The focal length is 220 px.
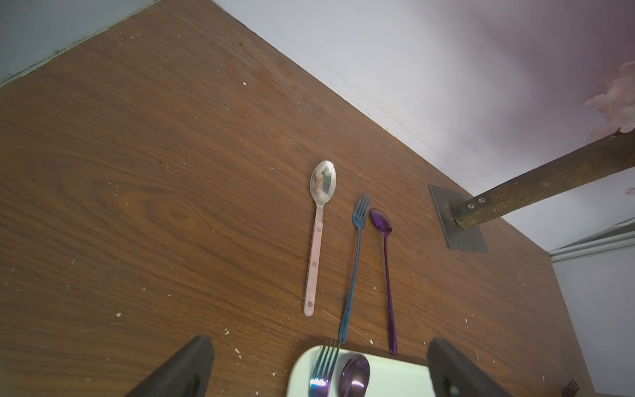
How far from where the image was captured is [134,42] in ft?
1.063

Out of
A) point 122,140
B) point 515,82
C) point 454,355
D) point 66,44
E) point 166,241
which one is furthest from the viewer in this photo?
point 515,82

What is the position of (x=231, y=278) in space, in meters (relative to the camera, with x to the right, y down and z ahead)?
(-0.098, 0.066, 0.252)

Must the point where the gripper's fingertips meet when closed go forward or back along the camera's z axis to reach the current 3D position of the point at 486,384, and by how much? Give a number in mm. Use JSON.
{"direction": "back", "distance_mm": 30}

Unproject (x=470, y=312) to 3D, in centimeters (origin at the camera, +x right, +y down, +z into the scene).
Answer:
(29.6, 17.5, 43.2)

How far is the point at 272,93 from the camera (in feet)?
1.375

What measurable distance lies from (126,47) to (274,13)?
258 mm

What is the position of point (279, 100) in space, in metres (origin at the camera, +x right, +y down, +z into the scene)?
(-0.072, -0.204, 0.421)

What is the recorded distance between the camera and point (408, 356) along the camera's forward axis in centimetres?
32.1

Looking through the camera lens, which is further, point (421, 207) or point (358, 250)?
point (421, 207)

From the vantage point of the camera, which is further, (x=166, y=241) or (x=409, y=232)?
(x=409, y=232)

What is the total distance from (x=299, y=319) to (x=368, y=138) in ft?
1.305

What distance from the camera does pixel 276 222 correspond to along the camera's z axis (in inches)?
12.13

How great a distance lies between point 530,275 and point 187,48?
3.100 ft

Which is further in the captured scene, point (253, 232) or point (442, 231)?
point (442, 231)

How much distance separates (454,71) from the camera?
43.3 cm

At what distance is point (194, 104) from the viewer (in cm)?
32.7

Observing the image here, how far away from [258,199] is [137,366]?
0.198 m

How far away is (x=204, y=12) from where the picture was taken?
16.53 inches

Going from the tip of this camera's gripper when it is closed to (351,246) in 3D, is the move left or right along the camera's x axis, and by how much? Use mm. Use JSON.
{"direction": "right", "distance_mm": 53}

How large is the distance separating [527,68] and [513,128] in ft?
0.381

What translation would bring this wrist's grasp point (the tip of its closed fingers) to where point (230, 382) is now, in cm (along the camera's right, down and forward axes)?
(-8.3, 9.8, 11.7)

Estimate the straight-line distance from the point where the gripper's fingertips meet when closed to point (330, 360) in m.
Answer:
0.191

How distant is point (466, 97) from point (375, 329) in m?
0.465

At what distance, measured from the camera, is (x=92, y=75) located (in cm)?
27.7

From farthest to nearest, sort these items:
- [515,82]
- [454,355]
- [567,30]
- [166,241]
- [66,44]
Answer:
[515,82] → [567,30] → [66,44] → [166,241] → [454,355]

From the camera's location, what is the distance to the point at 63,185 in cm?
21.6
